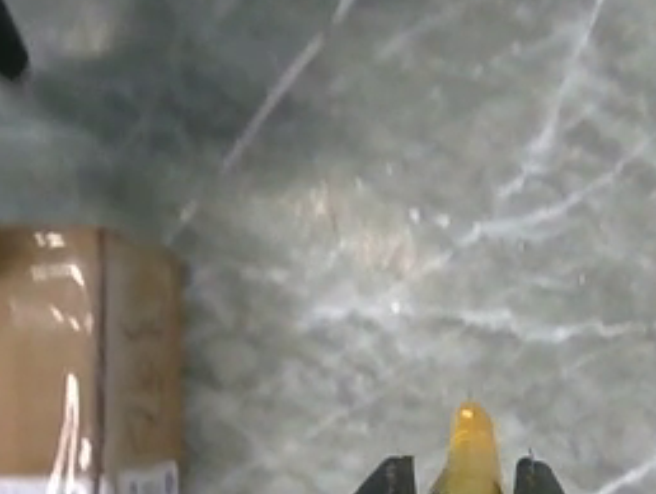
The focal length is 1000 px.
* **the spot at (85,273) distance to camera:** 12 in.
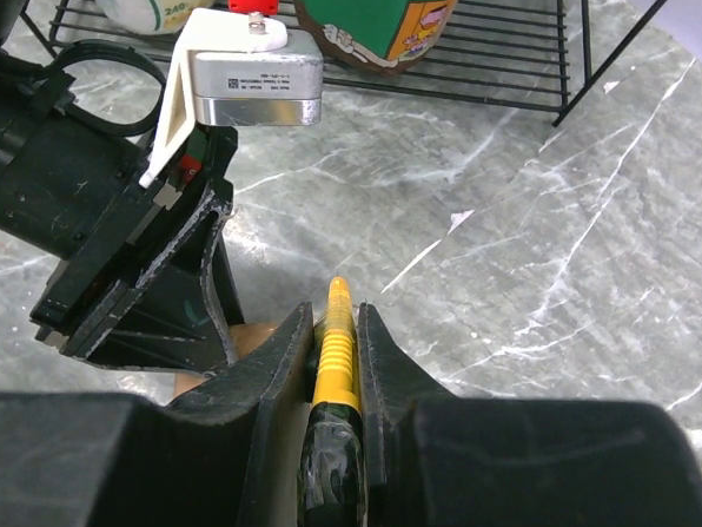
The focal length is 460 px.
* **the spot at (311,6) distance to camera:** 13 in.
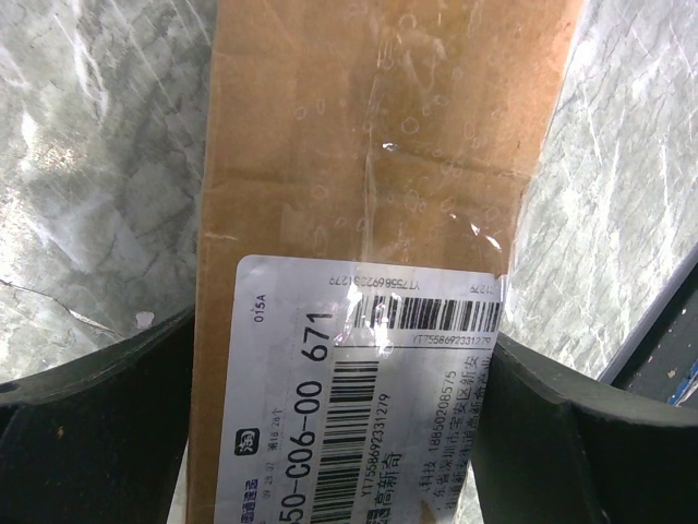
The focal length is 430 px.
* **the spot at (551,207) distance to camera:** 8 in.
